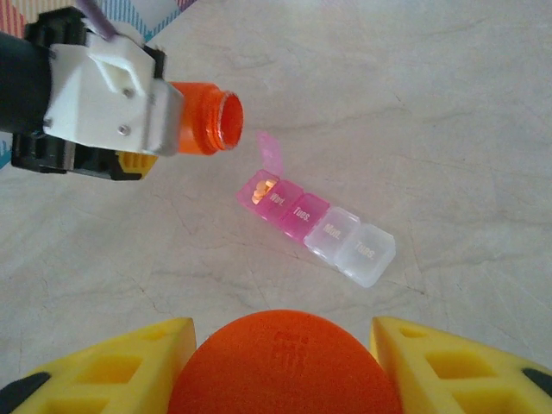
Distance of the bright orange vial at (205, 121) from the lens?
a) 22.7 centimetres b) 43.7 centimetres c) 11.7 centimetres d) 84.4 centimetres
a)
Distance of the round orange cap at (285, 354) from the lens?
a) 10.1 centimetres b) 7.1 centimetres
b)
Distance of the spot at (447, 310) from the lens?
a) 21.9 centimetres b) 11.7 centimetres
a)
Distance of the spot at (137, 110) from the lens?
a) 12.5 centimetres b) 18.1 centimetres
b)
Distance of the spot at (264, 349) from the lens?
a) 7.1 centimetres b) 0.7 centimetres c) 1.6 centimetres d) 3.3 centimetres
a)
